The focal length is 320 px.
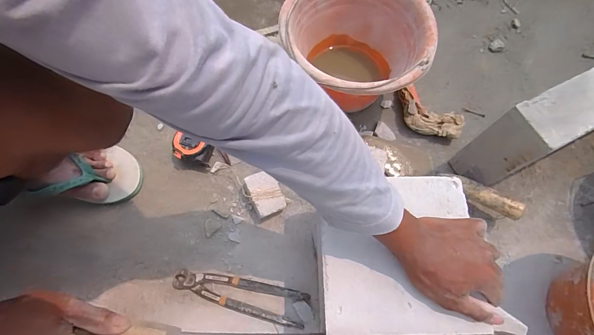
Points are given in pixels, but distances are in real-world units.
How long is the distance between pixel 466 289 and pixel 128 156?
1.907 ft

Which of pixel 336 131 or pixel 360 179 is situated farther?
pixel 360 179

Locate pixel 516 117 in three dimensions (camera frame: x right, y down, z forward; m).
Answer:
(0.295, -0.067, 0.424)

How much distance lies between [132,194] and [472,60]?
2.490 ft

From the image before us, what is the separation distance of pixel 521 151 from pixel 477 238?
0.514 ft

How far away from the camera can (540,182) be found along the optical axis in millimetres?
598

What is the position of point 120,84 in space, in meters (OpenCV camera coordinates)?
(-0.095, -0.045, 0.170)

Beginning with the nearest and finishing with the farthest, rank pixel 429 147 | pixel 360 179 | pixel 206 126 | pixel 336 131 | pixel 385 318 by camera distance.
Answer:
pixel 206 126 < pixel 336 131 < pixel 360 179 < pixel 385 318 < pixel 429 147

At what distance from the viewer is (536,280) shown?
54.2cm

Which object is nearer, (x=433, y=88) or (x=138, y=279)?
(x=138, y=279)

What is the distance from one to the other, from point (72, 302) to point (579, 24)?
109.4 cm

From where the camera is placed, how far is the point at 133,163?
58.7 centimetres

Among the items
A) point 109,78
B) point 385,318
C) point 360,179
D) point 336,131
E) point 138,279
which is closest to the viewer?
point 109,78

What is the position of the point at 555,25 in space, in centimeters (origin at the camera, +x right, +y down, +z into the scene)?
(61.0, -33.6, 74.6)

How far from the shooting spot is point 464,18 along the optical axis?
0.740 metres

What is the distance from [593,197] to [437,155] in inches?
11.46

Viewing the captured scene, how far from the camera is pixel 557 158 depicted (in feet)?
2.024

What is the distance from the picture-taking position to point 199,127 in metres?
0.215

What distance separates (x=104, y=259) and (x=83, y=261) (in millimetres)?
31

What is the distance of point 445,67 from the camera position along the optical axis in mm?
698

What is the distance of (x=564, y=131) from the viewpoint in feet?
1.347

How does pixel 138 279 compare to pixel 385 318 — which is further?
pixel 138 279

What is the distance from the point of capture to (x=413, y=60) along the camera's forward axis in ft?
1.726
